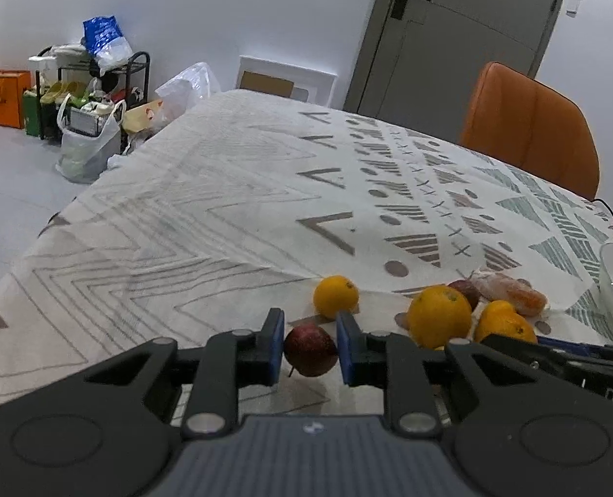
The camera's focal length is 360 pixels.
What's the z-distance of the spot at (x=54, y=118) from the camera?
(A) 227 centimetres
(B) 147 centimetres
B
What distance is the spot at (x=549, y=213) from the camera at?
(A) 40 centimetres
(B) 19 centimetres
(C) 88 centimetres
(D) 190 centimetres
A
Of the spot at (x=597, y=162) and the spot at (x=460, y=44), which lies nearer to the camera?
(A) the spot at (x=597, y=162)
(B) the spot at (x=460, y=44)
A
The spot at (x=376, y=348) to the spot at (x=528, y=144), how far?
(A) 49 centimetres
(B) 88 centimetres
(C) 27 centimetres
B
From the camera, how far is the spot at (x=528, y=144)?
(A) 75 centimetres
(B) 17 centimetres
(C) 36 centimetres
A
Camera-to-spot at (x=156, y=286) range?
(A) 19 centimetres
(B) 28 centimetres
(C) 13 centimetres
(D) 41 centimetres
A
Say how far the spot at (x=597, y=162) is from the spot at (x=156, y=286).
(A) 195 centimetres
(B) 102 centimetres
(C) 54 centimetres
B
